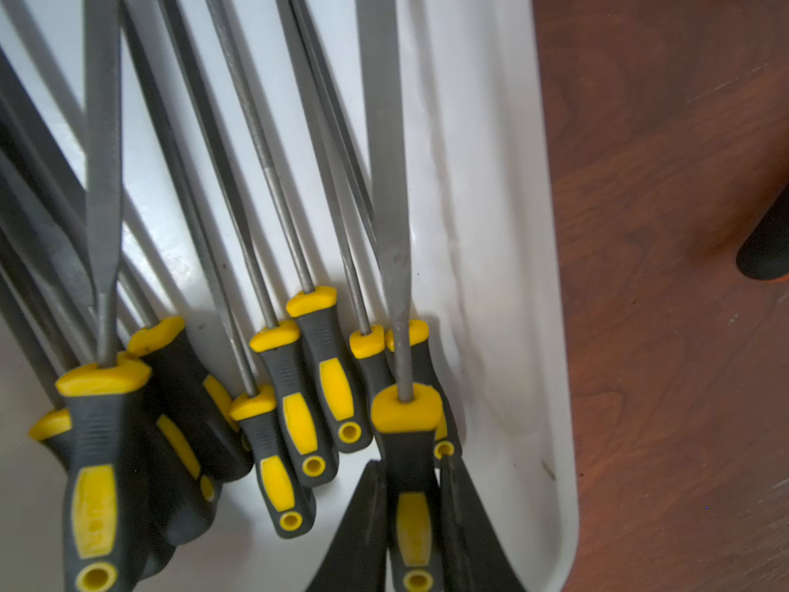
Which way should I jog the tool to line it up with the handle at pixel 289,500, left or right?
Left
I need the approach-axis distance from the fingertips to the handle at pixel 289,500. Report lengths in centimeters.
~1.7 centimetres
